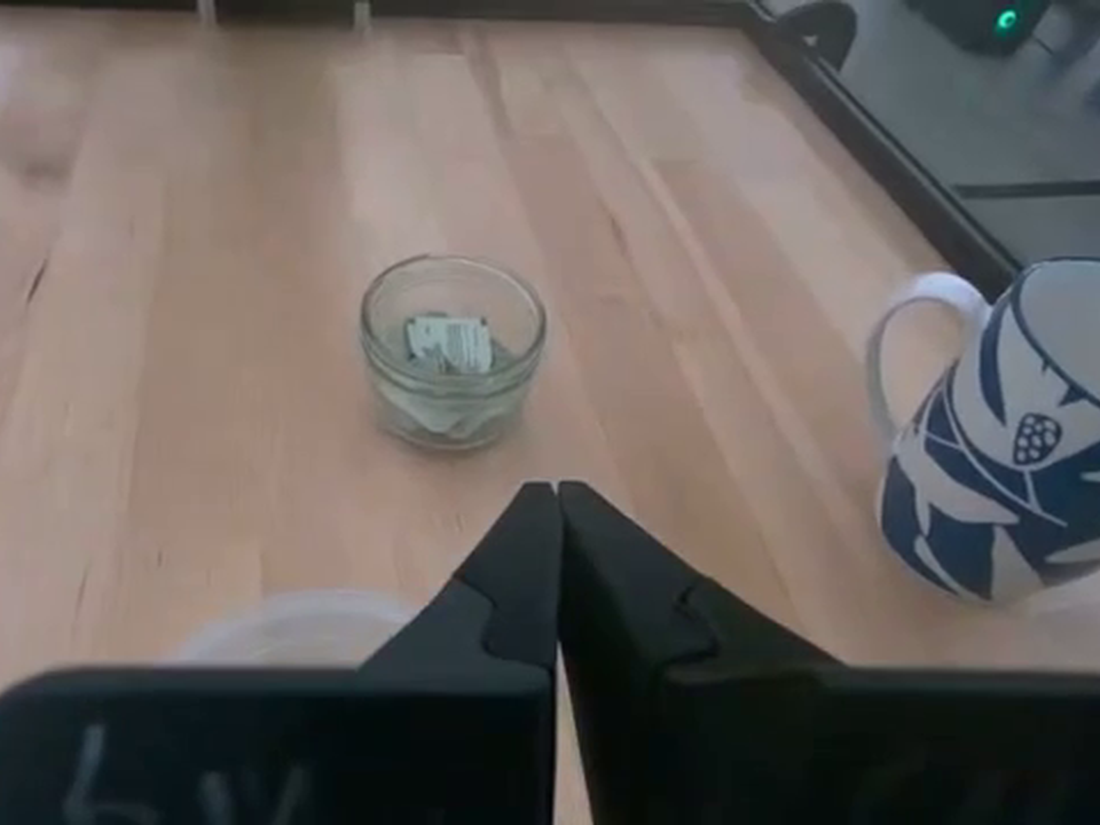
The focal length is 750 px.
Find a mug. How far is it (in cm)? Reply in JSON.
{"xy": [1050, 454], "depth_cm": 22.0}
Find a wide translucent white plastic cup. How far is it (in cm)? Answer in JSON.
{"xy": [312, 629], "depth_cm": 21.0}
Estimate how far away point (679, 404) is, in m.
0.34
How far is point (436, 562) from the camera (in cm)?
27.1
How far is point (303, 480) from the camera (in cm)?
28.7
